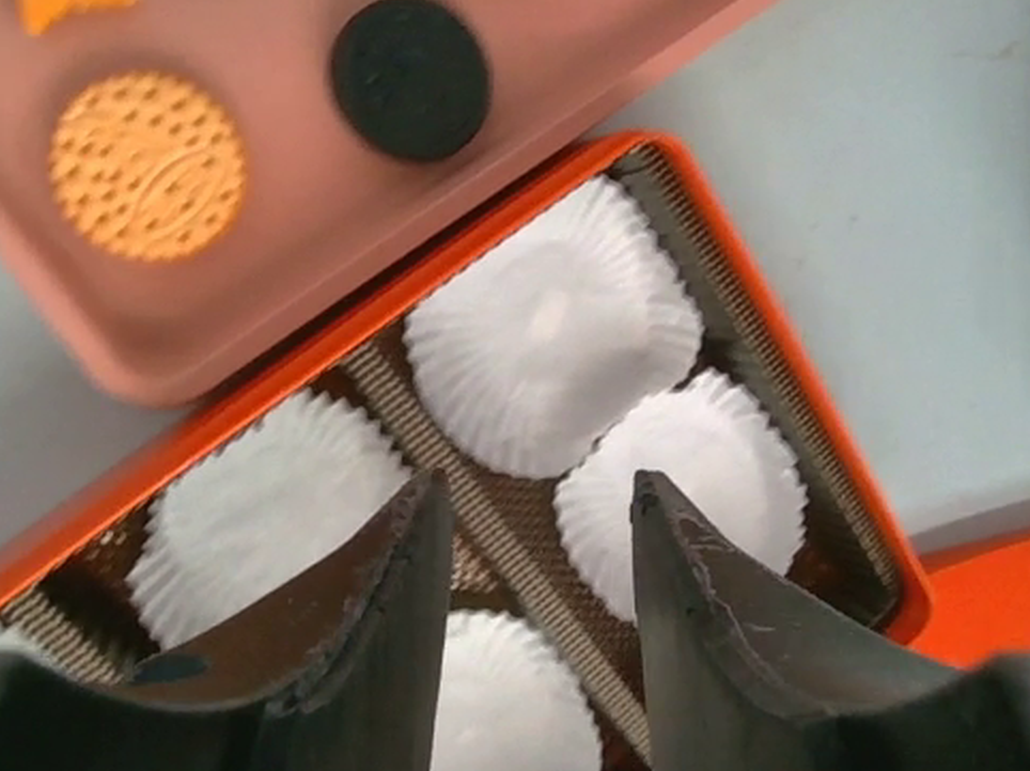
A crop window is centered on the orange cookie seen at [146, 156]. To re-center it on the black cookie seen at [409, 65], which way should it slide, right or left? right
After rotating the frame by 180°, which direction from the black cookie seen at [409, 65], right or left, would you look to find the orange cookie seen at [146, 156]? right
